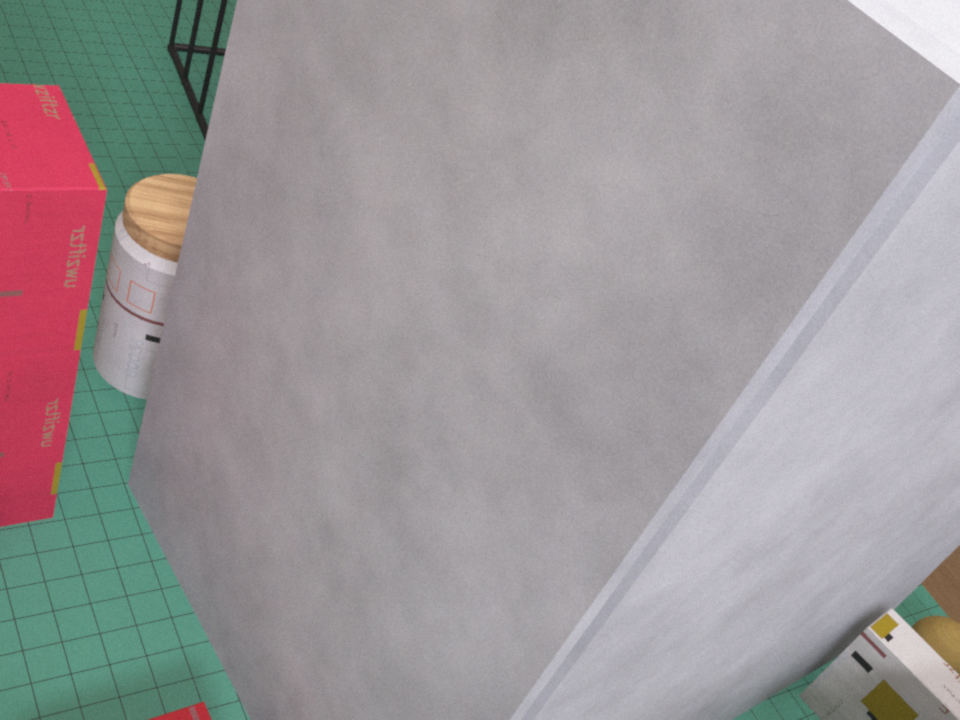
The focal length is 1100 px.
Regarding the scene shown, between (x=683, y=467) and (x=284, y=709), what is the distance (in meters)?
0.279

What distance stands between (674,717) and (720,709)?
2.81 inches

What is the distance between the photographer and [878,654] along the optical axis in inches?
23.66

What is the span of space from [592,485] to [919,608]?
0.527m

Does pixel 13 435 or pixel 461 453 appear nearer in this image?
pixel 461 453

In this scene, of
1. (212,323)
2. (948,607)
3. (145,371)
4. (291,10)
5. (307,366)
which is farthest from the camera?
(948,607)

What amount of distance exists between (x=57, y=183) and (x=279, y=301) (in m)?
0.095

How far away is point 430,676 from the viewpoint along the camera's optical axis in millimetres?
389

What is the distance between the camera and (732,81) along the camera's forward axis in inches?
9.79

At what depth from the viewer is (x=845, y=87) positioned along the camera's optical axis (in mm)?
227

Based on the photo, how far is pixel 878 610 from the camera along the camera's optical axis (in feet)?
2.089

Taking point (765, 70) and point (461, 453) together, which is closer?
point (765, 70)

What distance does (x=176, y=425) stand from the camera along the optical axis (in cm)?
52.5

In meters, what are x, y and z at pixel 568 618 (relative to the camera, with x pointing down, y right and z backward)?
(0.077, 0.026, -0.325)

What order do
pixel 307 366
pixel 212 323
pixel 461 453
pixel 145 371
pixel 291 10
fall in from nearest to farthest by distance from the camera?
1. pixel 461 453
2. pixel 291 10
3. pixel 307 366
4. pixel 212 323
5. pixel 145 371

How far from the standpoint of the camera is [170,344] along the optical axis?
515 millimetres

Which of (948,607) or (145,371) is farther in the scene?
(948,607)

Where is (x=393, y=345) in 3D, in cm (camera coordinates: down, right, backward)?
(-0.5, -2.9, -37.2)

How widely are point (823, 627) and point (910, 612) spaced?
206 millimetres

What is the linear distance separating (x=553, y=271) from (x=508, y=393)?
0.044 m

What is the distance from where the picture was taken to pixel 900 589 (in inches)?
24.65

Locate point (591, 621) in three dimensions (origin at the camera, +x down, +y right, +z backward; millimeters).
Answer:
(78, 33, -329)

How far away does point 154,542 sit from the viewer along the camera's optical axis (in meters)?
0.569
